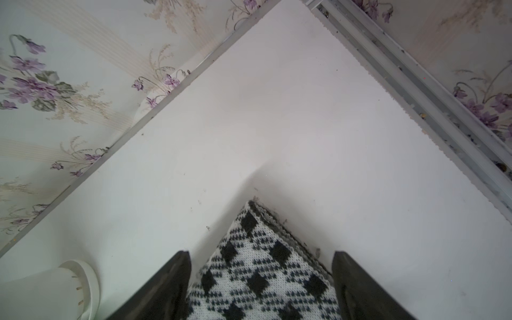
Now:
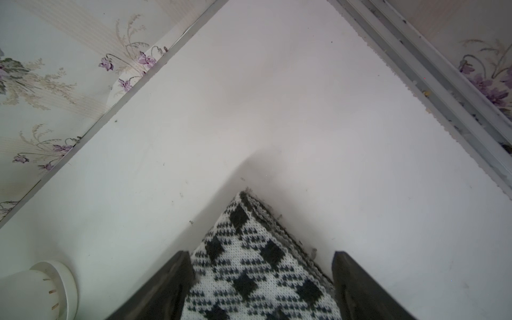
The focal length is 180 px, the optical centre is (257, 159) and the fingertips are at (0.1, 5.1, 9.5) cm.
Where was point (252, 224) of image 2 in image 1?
[261, 228]
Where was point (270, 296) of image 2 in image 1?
[280, 292]
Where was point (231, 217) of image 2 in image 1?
[242, 223]
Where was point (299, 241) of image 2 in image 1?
[304, 243]
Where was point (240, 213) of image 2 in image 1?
[250, 219]
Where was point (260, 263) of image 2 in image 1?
[270, 261]
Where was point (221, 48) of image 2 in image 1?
[238, 73]
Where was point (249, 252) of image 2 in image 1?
[259, 253]
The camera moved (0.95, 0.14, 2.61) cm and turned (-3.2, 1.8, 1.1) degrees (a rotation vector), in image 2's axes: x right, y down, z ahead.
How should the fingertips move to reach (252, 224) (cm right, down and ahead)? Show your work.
In image 1: (261, 228)
Lens distortion: small
Without the rotation = (261, 228) rotated by (3.2, -1.8, -1.1) degrees = (257, 217)
Parallax in y = 217 − 224 = -7 px, too small to triangulate
Depth ≈ 17.0 cm
Right of the camera ≈ -0.5 cm
Down from the camera ≈ 5.8 cm
Offset = (right, down, depth) − fingertips = (-0.5, 5.8, 17.0) − (0.1, 5.1, 9.5) = (-0.6, 0.7, 7.5) cm
Between the fingers? no
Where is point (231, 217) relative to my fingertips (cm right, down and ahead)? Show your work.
In image 1: (242, 223)
Lens distortion: small
Without the rotation = (242, 223) rotated by (3.2, -1.8, -1.1) degrees = (238, 212)
Parallax in x = 238 − 231 = 7 px, too small to triangulate
Depth ≈ 17.7 cm
Right of the camera ≈ -2.5 cm
Down from the camera ≈ 5.4 cm
Offset = (right, down, depth) − fingertips = (-2.5, 5.4, 17.7) − (0.1, 5.1, 9.5) = (-2.6, 0.3, 8.2) cm
Between the fingers? no
